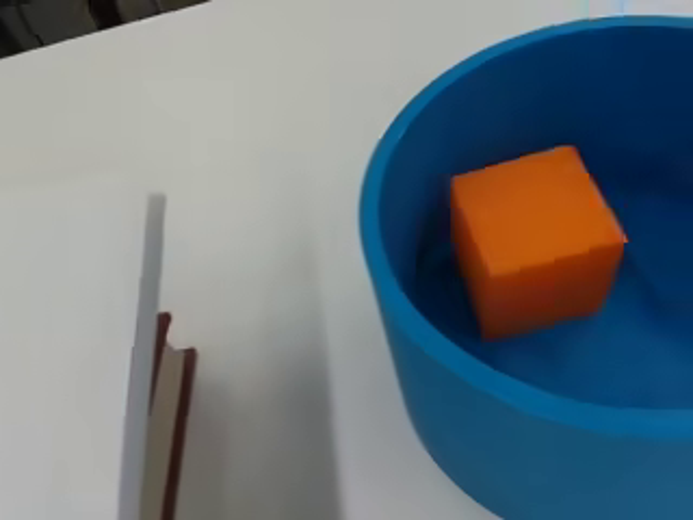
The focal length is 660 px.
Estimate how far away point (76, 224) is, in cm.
22.9
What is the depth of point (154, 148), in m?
0.425
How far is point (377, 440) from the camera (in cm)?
28.0
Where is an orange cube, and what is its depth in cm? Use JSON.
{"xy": [533, 237], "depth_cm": 25.0}
